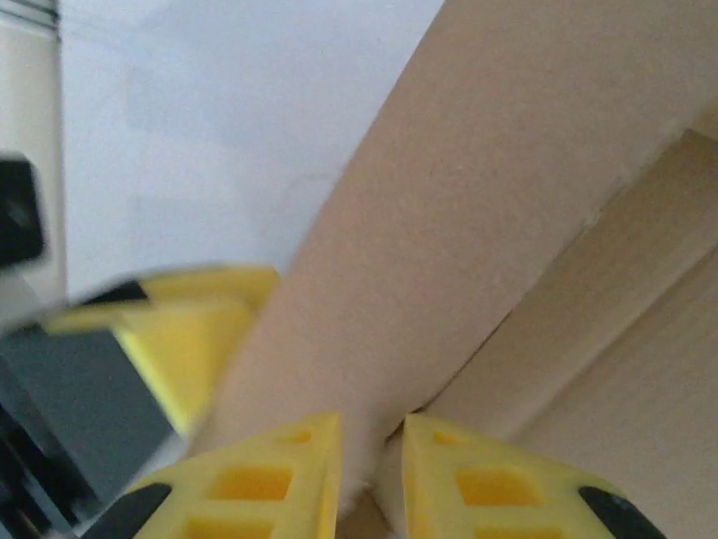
Input: Need depth of the upright cardboard wall at 488,181 from the camera.
Output: Approximately 0.088 metres.
Input: Need depth of the spot at 135,27 from the camera.
Output: Approximately 0.468 metres.
Input: Need depth of the spot at 217,438 from the camera.
Output: Approximately 0.139 metres.
Input: Need depth of the spot at 237,178 from the camera.
Output: Approximately 0.377 metres.
Input: Need depth of the spot at 172,136 from the camera.
Output: Approximately 0.434 metres.
Input: Need depth of the spot at 353,39 from the camera.
Output: Approximately 0.300 metres.
Input: depth of the spot at 586,485
Output: Approximately 0.064 metres.
Input: I want to know how far the spot at 238,138 is from the camera.
Output: Approximately 0.375 metres.
